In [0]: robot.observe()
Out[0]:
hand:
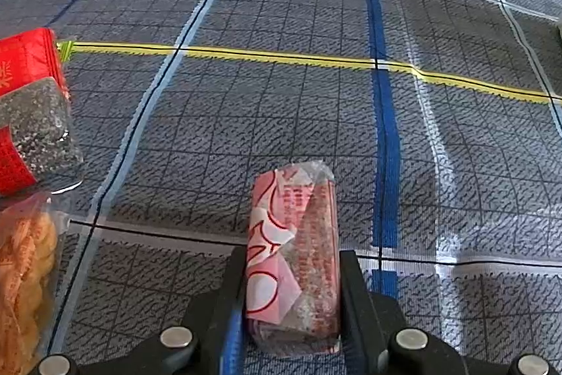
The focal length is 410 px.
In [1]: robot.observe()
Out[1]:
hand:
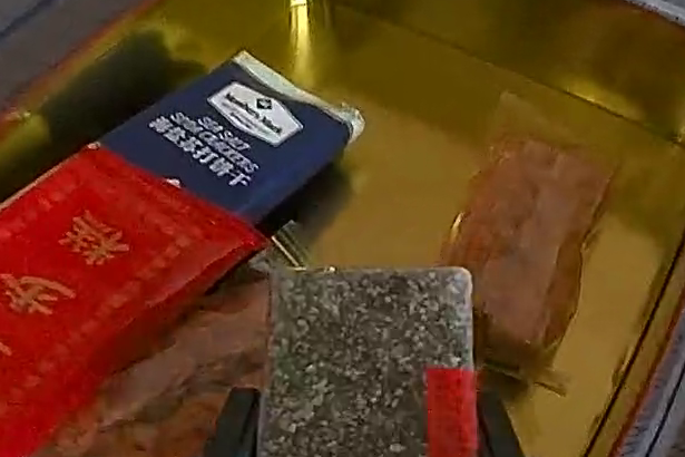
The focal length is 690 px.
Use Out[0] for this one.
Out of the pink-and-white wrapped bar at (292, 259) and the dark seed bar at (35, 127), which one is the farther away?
The dark seed bar.
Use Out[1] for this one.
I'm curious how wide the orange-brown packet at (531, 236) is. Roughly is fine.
Approximately 4 cm.
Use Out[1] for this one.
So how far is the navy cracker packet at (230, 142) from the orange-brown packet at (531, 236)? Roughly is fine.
Approximately 9 cm.
